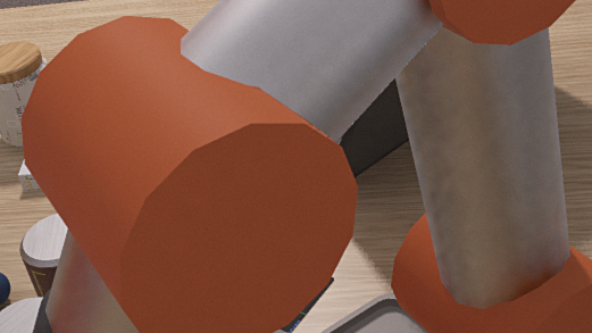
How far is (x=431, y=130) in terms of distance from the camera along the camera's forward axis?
16.80 inches

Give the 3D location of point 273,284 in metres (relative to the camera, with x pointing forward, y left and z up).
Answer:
(0.324, 0.008, -0.041)

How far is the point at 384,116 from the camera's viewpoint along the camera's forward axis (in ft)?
2.826

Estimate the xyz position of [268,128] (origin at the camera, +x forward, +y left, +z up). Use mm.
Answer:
(289, 9, 12)

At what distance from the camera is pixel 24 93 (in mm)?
1032

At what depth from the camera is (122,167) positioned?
0.947 ft

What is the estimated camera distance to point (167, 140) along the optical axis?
285mm

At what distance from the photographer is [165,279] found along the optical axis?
0.968ft

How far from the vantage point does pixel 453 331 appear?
520mm

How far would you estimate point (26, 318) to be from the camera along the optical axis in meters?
0.677

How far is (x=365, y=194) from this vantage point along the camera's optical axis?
0.930 metres

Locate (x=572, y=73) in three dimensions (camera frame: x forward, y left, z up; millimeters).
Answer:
(1048, -305, 104)
